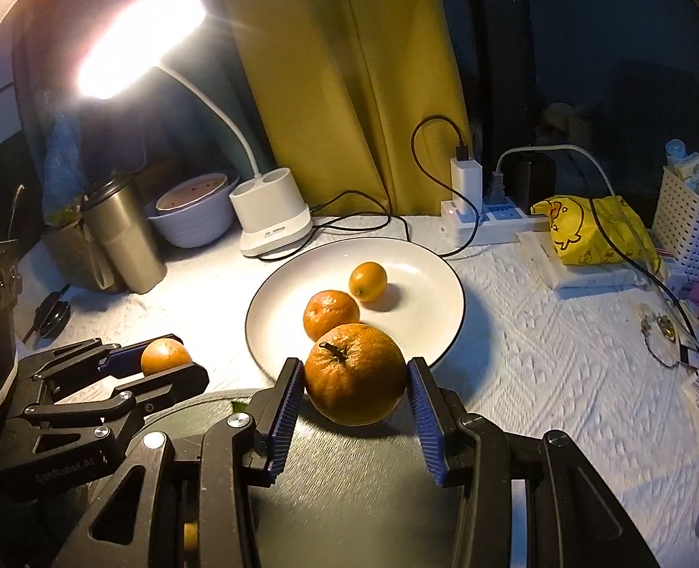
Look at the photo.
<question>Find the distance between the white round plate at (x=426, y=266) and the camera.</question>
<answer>~259 millimeters</answer>
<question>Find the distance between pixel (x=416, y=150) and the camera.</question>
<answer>~317 millimeters</answer>
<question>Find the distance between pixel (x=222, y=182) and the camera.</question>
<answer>~410 millimeters</answer>
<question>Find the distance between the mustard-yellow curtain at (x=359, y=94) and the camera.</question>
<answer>~289 millimeters</answer>
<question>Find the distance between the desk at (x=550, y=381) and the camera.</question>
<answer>~168 millimeters</answer>
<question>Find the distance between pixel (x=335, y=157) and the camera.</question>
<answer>~355 millimeters</answer>
